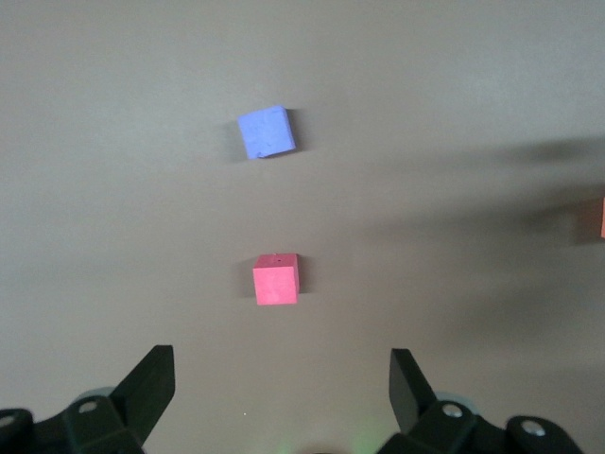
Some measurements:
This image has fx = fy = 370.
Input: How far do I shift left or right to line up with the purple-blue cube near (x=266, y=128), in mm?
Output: left 43 millimetres
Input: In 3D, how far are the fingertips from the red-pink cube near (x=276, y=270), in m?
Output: 0.373 metres
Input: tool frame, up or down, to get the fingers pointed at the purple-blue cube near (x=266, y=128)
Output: up
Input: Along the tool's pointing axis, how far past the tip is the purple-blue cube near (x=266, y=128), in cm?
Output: 33.8 centimetres
